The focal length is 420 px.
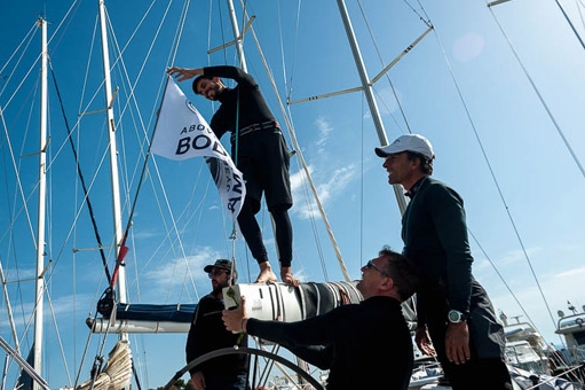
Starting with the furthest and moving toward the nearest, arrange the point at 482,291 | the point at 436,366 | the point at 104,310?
the point at 436,366 > the point at 104,310 > the point at 482,291

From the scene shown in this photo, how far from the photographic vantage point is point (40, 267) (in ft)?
44.0

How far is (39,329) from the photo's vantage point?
40.9ft

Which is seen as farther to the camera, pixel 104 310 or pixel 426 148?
pixel 104 310

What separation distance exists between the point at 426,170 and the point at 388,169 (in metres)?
0.24

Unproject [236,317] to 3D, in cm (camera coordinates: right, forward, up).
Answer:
(-28, 209, -61)

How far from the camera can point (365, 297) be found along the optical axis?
2.12 m

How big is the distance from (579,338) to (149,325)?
26.6 m

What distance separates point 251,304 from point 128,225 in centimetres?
121

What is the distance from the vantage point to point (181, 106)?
10.6 ft

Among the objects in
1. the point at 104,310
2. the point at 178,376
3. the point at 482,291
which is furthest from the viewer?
the point at 104,310

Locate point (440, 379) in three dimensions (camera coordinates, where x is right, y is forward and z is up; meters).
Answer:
(1.66, 4.83, -2.07)

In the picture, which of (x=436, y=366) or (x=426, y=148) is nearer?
(x=426, y=148)

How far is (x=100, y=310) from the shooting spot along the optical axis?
502 centimetres

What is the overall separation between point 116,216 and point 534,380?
10.1 meters

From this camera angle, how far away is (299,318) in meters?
2.64

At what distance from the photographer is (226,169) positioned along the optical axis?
3.00 meters

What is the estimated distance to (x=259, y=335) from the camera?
1.92 metres

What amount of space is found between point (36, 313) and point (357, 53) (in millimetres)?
12341

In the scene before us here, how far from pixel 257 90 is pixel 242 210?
1092mm

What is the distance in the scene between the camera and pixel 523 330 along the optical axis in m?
18.8

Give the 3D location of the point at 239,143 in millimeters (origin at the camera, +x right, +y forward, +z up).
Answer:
(-448, 3496, 434)

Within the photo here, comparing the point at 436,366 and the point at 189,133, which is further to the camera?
the point at 436,366
